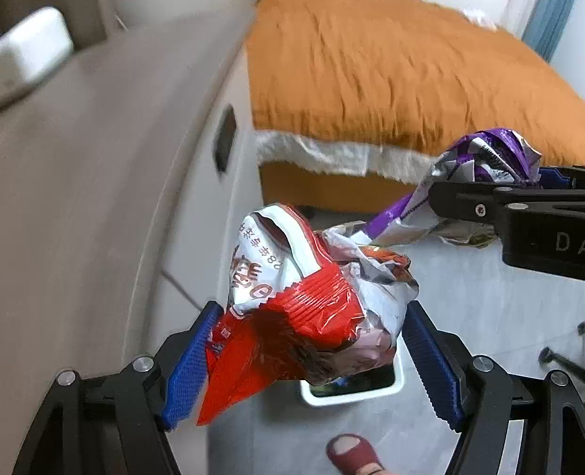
Query: Taking 80 mm as the threshold, is the spot at (71,208) beyond it from the camera? Answer in JSON.
Result: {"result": true}
Query: Depth reading at the spot at (378,151) in millimetres? Answer in JSON.
Result: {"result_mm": 652}
Query: Where along the depth axis is the spot at (458,53), counting from the camera in millimetres? Answer in JSON.
Result: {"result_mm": 849}
Query: Of the spot at (382,302) and the spot at (296,428), which sits deeper in the scene? Answer in JSON.
Result: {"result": "spot at (296,428)"}
Query: Please tell me the depth of the spot at (144,114) as seen from the camera. Use millimetres. Answer in JSON.
Result: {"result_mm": 151}
Query: How far into the scene is the spot at (164,201), counting from the camera in millimetres? Answer in JSON.
Result: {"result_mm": 119}
Query: Give me the direct distance from the spot at (378,151) to the spot at (144,114). Use millimetres. Answer in JSON.
Result: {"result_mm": 597}
